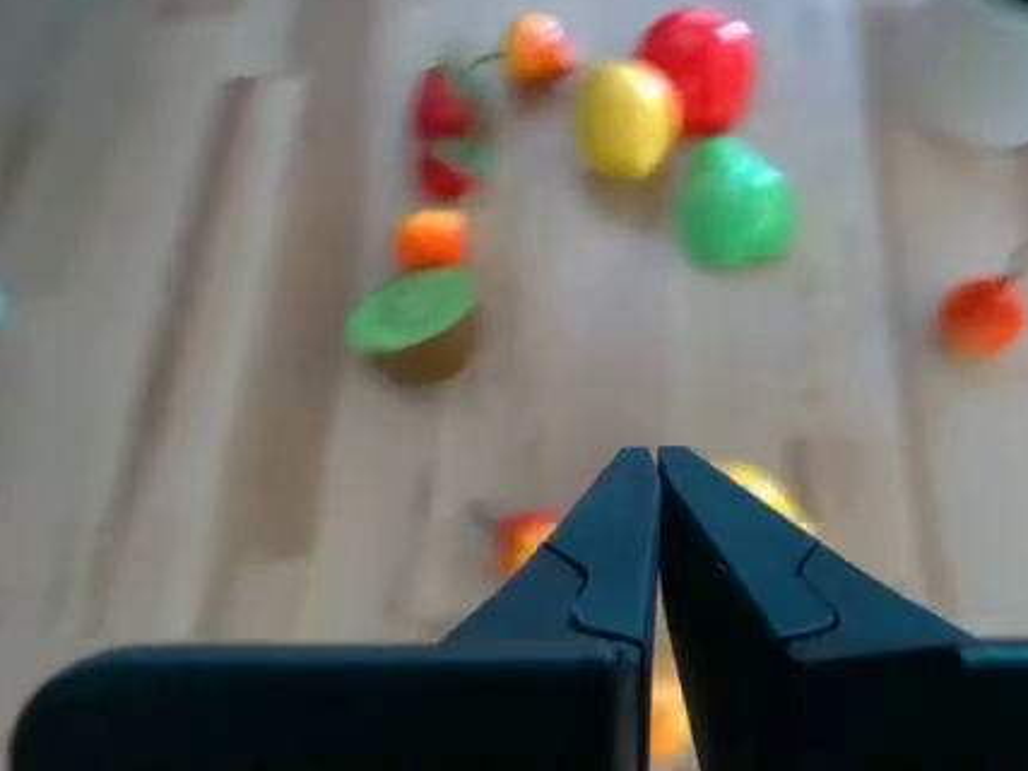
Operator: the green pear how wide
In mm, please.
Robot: 45
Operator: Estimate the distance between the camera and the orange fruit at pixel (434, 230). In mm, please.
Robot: 314
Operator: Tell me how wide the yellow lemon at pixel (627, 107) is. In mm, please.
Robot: 43
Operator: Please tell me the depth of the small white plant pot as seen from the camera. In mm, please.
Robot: 289
